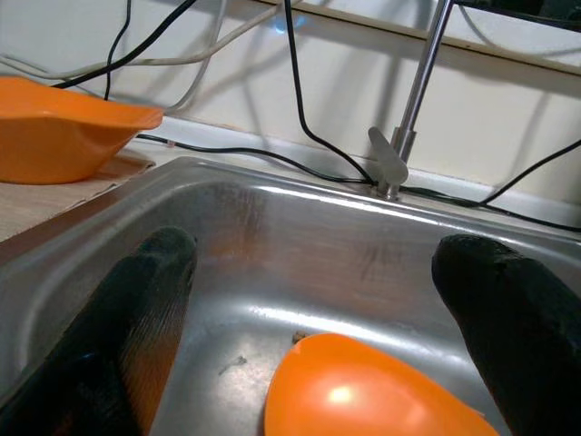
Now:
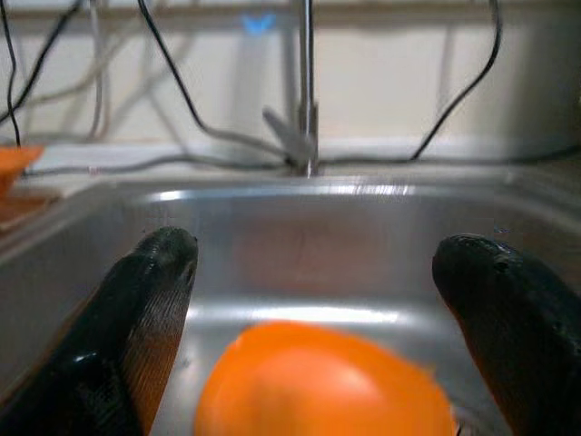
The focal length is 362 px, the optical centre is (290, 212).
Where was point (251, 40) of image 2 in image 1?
[359, 55]
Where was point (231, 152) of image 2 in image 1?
[310, 158]
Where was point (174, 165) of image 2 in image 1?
[251, 157]
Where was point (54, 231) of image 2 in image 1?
[163, 198]
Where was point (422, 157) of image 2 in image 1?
[488, 205]
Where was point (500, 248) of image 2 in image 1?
on the gripper
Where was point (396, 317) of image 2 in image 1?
[446, 353]
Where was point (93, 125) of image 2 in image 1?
[182, 99]
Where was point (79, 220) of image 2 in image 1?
[180, 192]
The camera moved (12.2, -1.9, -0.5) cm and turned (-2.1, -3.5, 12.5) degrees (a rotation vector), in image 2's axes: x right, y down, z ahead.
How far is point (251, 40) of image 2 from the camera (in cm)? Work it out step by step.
In image 1: (359, 55)
Lens distortion: small
With the camera's turn undone = (359, 55) rotated by (2.1, 3.5, -12.5) degrees = (345, 23)
Shift in x = 345 - 251 = 94 px
Pixels from centre = 345 - 290 = 55 px
Depth = (focal length · move right - pixels from centre · move ahead) / shift = (362 · 12.2 - 55 · (-0.5)) / 94 = (4416.4 - (-27.5)) / 94 = 4443.9 / 94 = 47.3 cm
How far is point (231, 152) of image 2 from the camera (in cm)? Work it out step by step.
In image 1: (310, 158)
Lens distortion: small
With the camera's turn undone = (310, 158) rotated by (2.1, 3.5, -12.5) degrees = (319, 139)
Shift in x = 319 - 231 = 88 px
Pixels from centre = 319 - 290 = 29 px
Depth = (focal length · move right - pixels from centre · move ahead) / shift = (362 · 12.2 - 29 · (-0.5)) / 88 = (4416.4 - (-14.5)) / 88 = 4430.9 / 88 = 50.4 cm
